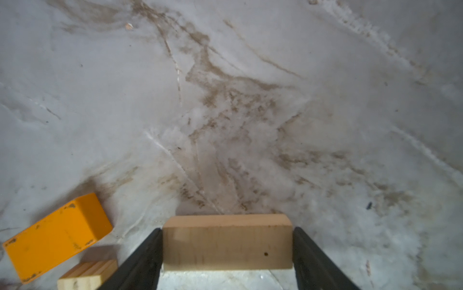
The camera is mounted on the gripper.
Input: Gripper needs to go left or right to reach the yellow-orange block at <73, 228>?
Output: Left
